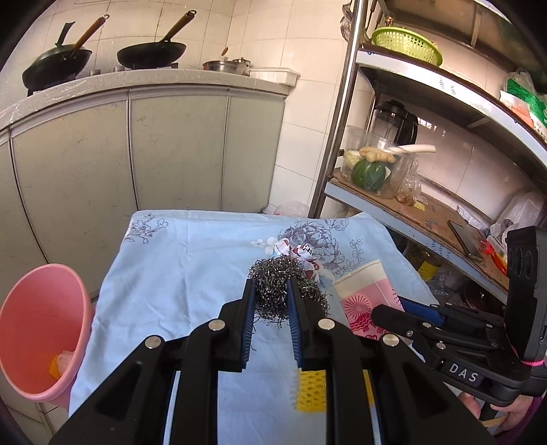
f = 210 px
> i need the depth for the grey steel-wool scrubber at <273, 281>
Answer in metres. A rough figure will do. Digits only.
0.14
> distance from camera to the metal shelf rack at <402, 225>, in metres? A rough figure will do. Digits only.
0.47
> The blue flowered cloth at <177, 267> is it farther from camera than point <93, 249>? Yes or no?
No.
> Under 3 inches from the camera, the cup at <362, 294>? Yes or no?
No.
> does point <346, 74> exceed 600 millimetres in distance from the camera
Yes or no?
No.
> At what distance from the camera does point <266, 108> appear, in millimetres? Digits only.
871
